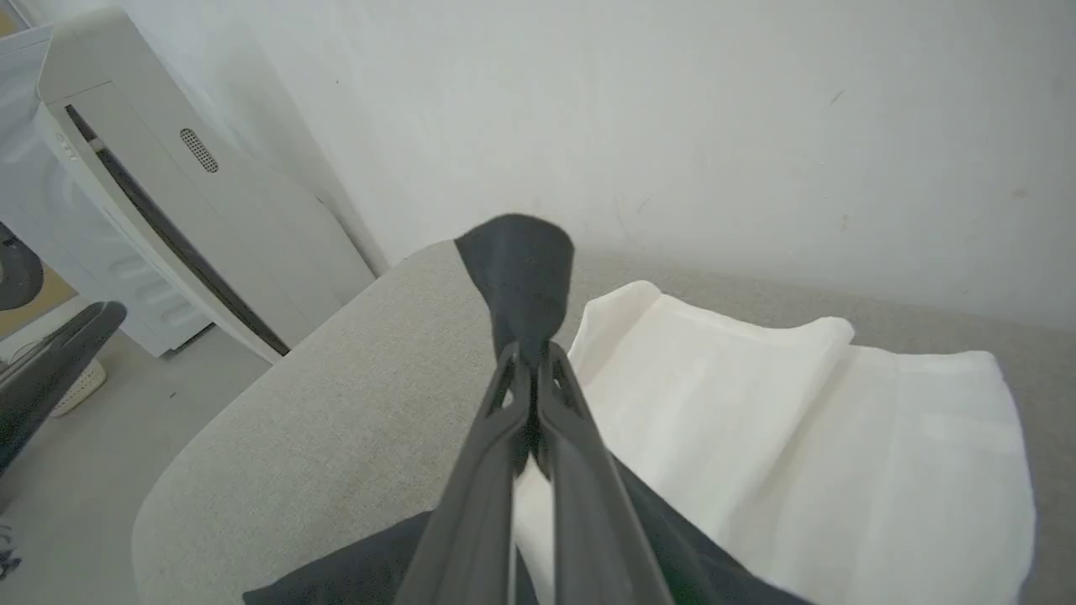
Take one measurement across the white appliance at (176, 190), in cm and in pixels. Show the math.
Real span ≈ 23.1 cm
Edge pixels: (129, 239), (224, 142)
Apparent span = √((224 - 129)² + (239 - 142)²) = 136 px
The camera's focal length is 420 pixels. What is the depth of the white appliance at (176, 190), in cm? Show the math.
Depth = focal length × real span / apparent span = 420 × 23.1 / 136 = 71.3 cm
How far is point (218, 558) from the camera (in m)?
0.277
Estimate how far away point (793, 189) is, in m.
0.440
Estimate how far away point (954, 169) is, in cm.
34.8
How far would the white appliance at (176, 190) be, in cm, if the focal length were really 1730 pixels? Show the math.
Depth = focal length × real span / apparent span = 1730 × 23.1 / 136 = 293.8 cm
